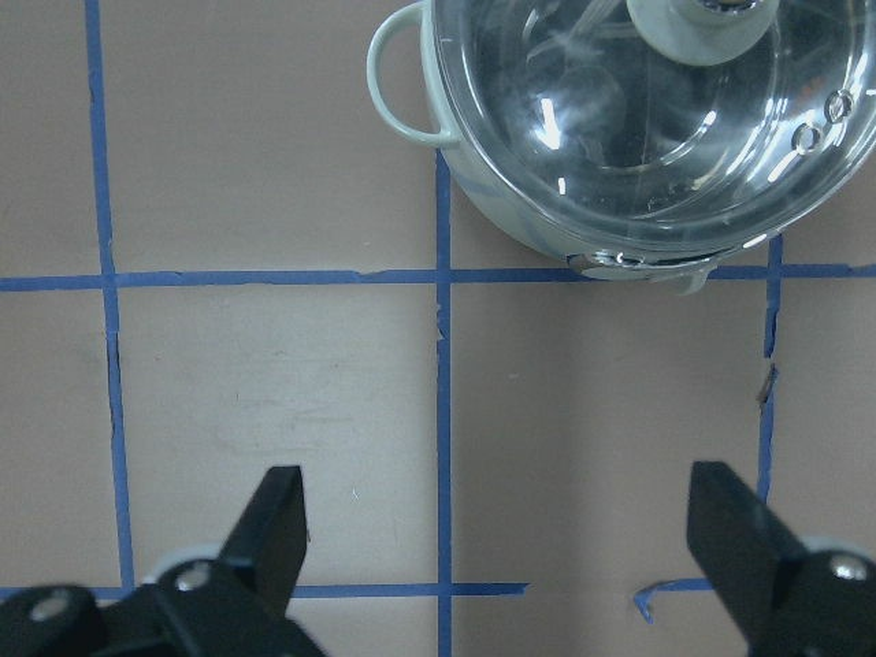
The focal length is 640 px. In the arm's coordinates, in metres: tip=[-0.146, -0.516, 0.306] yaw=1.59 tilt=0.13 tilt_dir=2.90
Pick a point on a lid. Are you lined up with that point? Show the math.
Lid: pixel (646, 143)
Spot straight below the gripper: (461, 348)
Gap right in the picture ≈ 0.106 m
Gap up in the picture ≈ 0.126 m
Picture right, in the arm's axes = (cos(yaw), sin(yaw)) = (cos(1.59), sin(1.59)) = (-0.019, 1.000)
Picture up, in the arm's axes = (-sin(yaw), cos(yaw)) = (-1.000, -0.019)
Move = gap right · picture right + gap up · picture up = 0.106 · (-0.019, 1.000) + 0.126 · (-1.000, -0.019) = (-0.128, 0.104) m
New position = tip + move = (-0.146, -0.516) + (-0.128, 0.104) = (-0.274, -0.412) m
Length of the move = √((-0.128)² + 0.104²) = 0.165 m
Lined up (within 0.02 m)? 0.165 ≥ 0.02, so no
